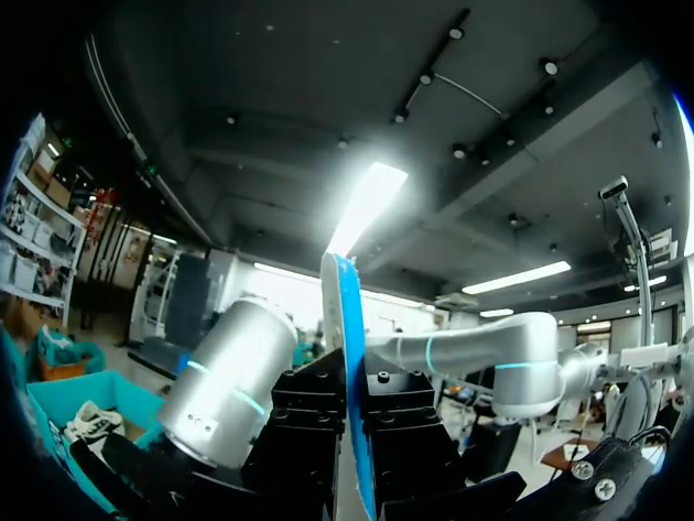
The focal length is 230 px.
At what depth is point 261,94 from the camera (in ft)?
5.10

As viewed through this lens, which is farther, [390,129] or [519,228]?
[519,228]

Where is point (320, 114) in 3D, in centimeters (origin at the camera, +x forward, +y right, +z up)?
(172.8, -24.0, 127.5)

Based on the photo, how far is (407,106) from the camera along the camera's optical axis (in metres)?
1.47

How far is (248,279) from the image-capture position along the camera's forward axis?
4.67 meters

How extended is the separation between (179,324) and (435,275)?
4030mm

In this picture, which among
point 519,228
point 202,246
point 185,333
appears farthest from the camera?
point 202,246

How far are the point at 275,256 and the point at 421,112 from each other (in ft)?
11.70

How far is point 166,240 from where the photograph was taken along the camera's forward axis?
11.860 feet

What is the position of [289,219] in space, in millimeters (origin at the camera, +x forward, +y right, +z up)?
(3463, -885, 626)

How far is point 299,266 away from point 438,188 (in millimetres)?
2913

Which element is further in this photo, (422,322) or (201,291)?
(422,322)

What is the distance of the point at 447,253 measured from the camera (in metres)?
3.30

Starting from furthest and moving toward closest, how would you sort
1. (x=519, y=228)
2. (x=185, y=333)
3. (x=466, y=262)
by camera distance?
1. (x=466, y=262)
2. (x=519, y=228)
3. (x=185, y=333)

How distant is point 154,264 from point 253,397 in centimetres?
473.4

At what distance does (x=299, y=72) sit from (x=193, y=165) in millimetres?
2072

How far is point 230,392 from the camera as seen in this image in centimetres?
15.7

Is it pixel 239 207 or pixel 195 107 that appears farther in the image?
pixel 239 207

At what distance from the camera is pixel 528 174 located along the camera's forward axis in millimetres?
1609

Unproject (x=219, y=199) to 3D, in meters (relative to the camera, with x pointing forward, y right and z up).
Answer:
(3.252, -2.039, 0.983)

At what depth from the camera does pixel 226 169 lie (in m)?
2.53

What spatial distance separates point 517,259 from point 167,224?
624.5 centimetres

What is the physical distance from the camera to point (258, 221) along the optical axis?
12.314 ft
